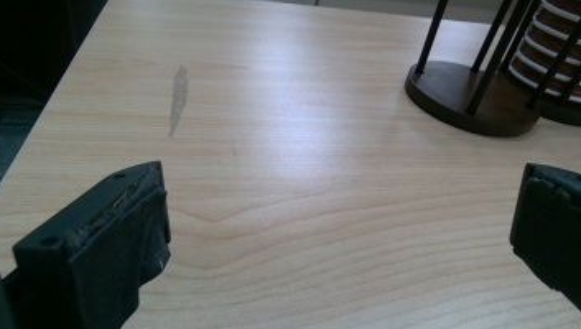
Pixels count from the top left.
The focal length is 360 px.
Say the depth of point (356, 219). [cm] 17.5 centimeters
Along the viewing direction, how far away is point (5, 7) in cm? 105.1 centimeters
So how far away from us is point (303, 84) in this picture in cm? 28.1 centimeters
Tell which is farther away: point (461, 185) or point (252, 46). point (252, 46)
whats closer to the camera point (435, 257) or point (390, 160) point (435, 257)
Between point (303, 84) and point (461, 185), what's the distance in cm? 13.9 centimeters
